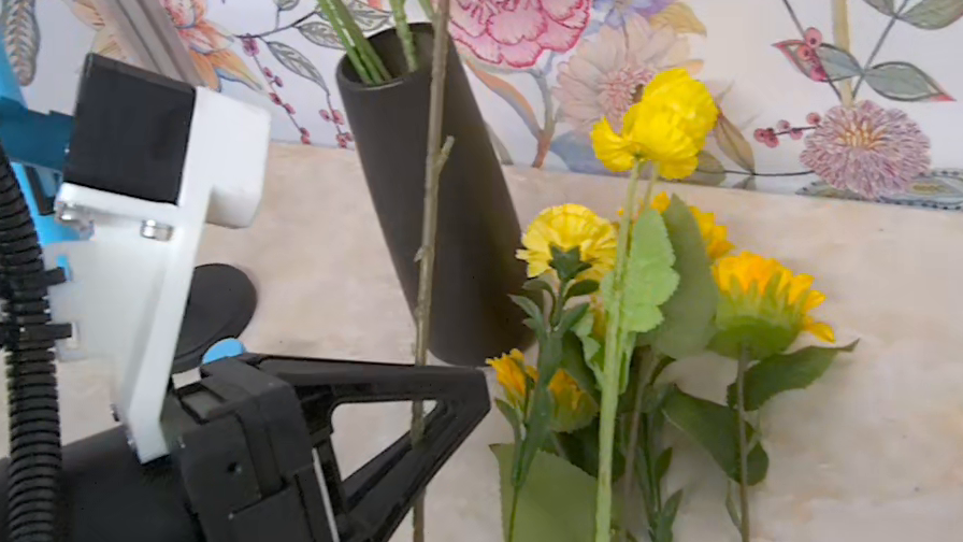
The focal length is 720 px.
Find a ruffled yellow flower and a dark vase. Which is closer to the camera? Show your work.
Ruffled yellow flower: at (766, 305), depth: about 44.1 cm
Dark vase: at (479, 324), depth: about 49.3 cm
Comparison: 44.1 < 49.3
Answer: ruffled yellow flower
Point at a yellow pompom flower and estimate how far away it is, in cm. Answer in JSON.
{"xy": [565, 225], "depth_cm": 45.2}
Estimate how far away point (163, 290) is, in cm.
17.9
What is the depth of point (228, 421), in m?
0.165
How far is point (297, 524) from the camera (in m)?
0.175
